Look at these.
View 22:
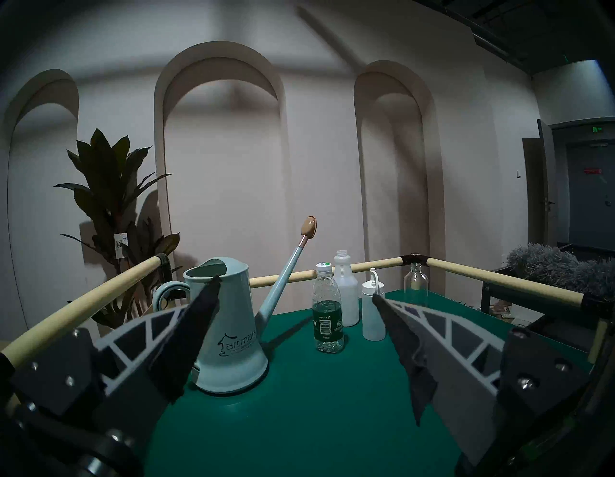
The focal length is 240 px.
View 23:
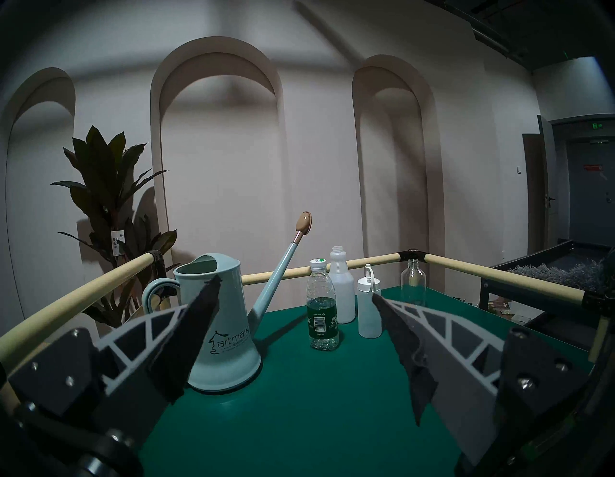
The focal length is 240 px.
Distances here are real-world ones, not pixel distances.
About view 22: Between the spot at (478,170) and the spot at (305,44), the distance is 188 cm.
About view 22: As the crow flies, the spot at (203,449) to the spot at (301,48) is 200 cm.
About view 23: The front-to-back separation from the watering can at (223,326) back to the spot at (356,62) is 121 cm.
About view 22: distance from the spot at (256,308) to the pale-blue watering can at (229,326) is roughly 132 cm
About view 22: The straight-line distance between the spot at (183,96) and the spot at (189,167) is 49 cm.
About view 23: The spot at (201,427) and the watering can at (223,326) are 15 cm apart.
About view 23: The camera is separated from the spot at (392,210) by 198 cm.
